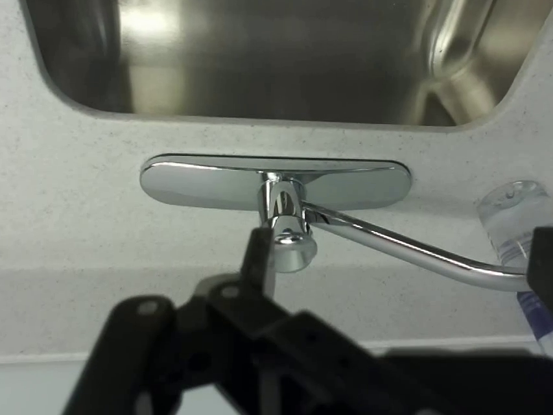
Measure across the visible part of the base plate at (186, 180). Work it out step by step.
Actual span: about 25.9 cm
Edges: (140, 180), (409, 188)
Apparent span = sqrt((409 - 140)^2 + (188 - 180)^2) = 269 px
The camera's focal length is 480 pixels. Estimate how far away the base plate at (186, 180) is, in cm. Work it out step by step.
Depth = focal length * actual span / apparent span = 480 * 25.9 / 269 = 46.2 cm
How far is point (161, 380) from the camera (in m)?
0.097
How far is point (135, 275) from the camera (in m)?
0.524
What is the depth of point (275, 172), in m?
0.439
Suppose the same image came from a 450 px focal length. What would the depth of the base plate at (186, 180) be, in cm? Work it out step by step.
Depth = focal length * actual span / apparent span = 450 * 25.9 / 269 = 43.3 cm
